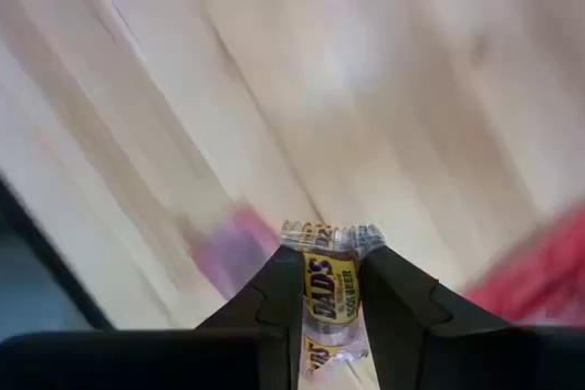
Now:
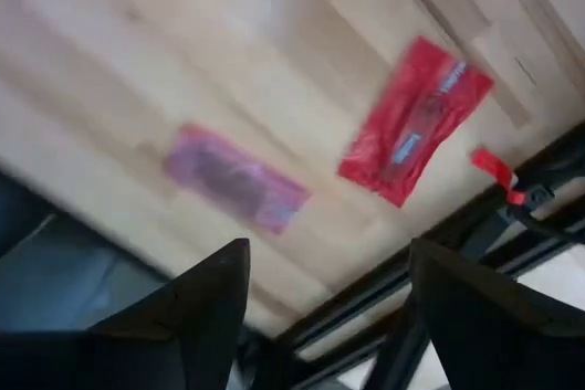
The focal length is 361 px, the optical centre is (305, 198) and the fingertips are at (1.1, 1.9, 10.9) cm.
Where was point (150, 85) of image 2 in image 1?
[216, 151]
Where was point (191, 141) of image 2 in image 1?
[241, 235]
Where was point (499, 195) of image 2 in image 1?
out of view
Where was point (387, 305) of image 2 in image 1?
out of view
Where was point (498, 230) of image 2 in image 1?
out of view
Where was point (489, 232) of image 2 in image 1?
out of view
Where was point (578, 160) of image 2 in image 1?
out of view
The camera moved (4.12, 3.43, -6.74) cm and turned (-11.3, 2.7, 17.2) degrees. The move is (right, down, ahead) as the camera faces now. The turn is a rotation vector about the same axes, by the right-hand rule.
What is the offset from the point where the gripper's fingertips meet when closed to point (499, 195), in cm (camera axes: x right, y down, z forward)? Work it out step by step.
Same point in image 1: out of view, so can't triangulate
Depth by eye ≈ 26.2 cm
Right of the camera = (x - centre x) · depth / focal length = (499 - 305) · 26.2 / 361 = 14.1 cm
Down from the camera = (y - centre y) · depth / focal length = (195 - 198) · 26.2 / 361 = -0.2 cm
Offset = (right, down, depth) - fingertips = (14.1, -0.2, 26.2) - (1.1, 1.9, 10.9) = (13.0, -2.1, 15.3) cm
Would the fingertips close on that exact spot? no
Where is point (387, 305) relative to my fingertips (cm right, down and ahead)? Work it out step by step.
Same point in image 1: out of view, so can't triangulate
Depth by eye ≈ 33.4 cm
Right of the camera = (x - centre x) · depth / focal length = (387 - 305) · 33.4 / 361 = 7.6 cm
Down from the camera = (y - centre y) · depth / focal length = (305 - 198) · 33.4 / 361 = 9.9 cm
Offset = (right, down, depth) - fingertips = (7.6, 9.9, 33.4) - (1.1, 1.9, 10.9) = (6.5, 8.0, 22.5) cm
Would the fingertips close on that exact spot? no
